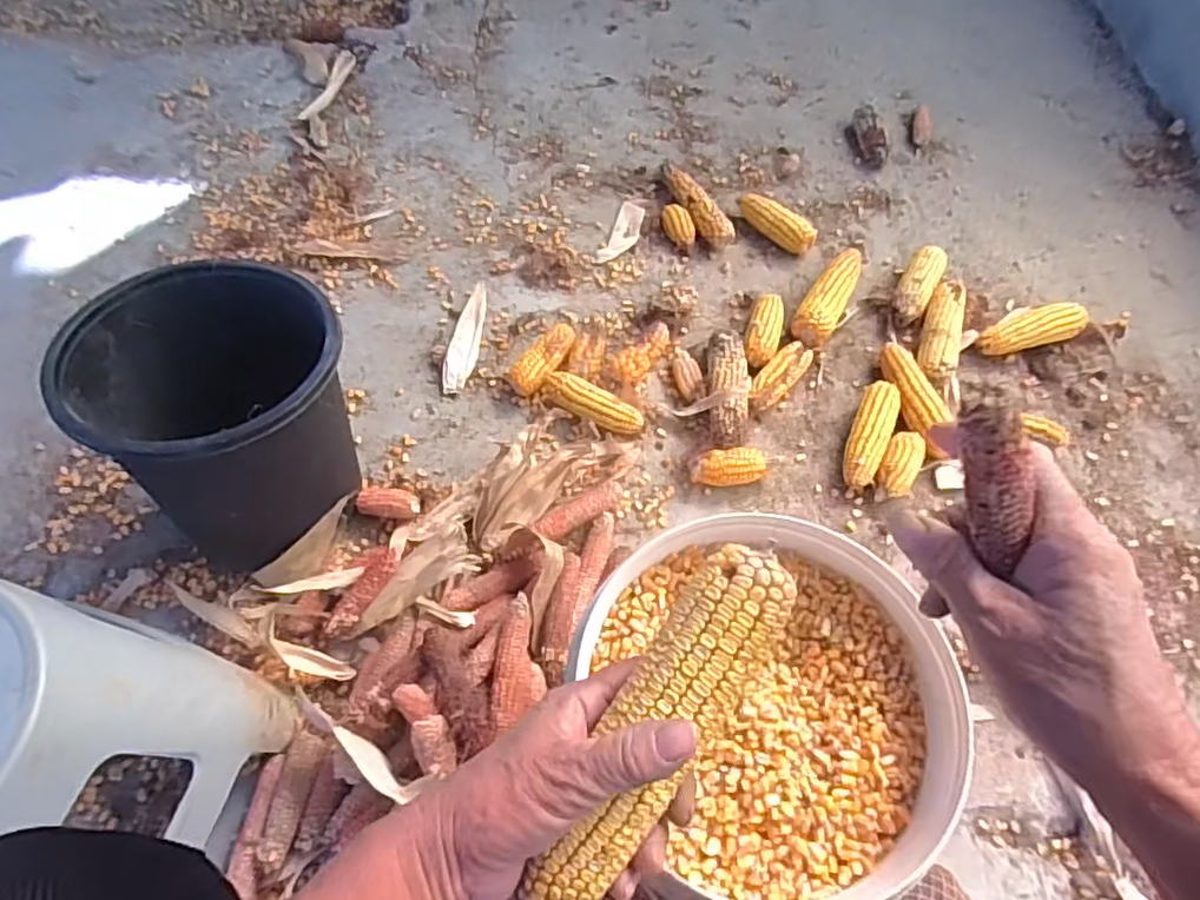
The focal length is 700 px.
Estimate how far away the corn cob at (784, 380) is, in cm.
88.7
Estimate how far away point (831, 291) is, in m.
0.929
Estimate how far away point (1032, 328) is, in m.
0.906
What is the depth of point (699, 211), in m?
1.032
